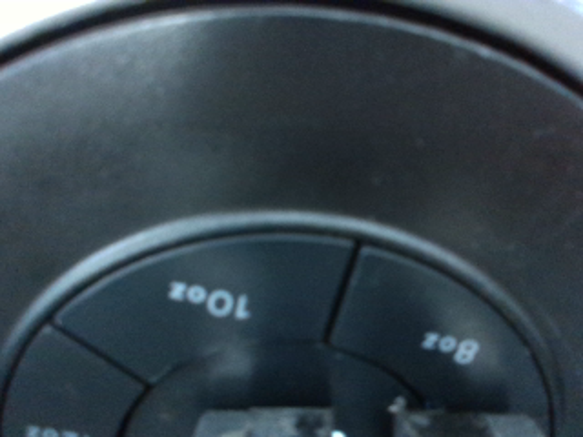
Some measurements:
Looking through the camera, the surface at x=490, y=312 is about 59 mm away.
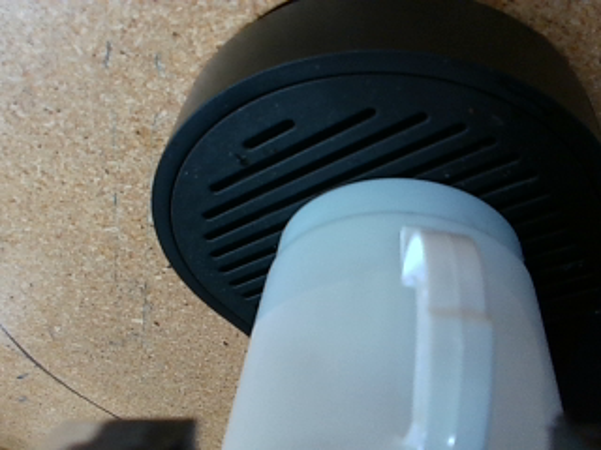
Looking through the camera, the surface at x=183, y=42 is about 147 mm away.
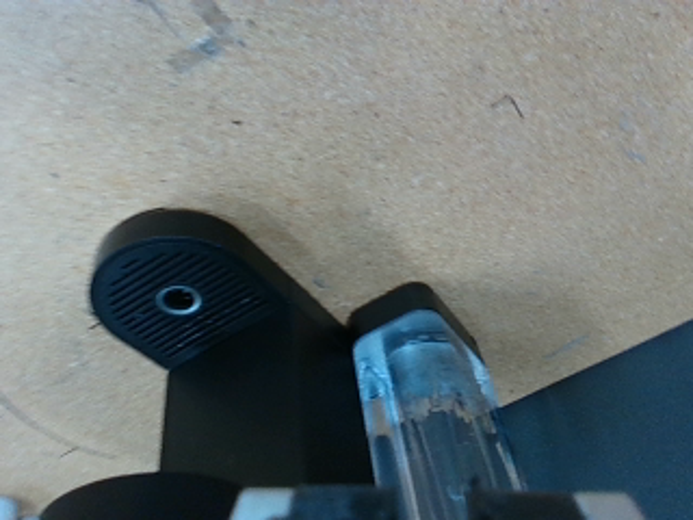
Looking through the camera, the surface at x=81, y=219 is about 441 mm away.
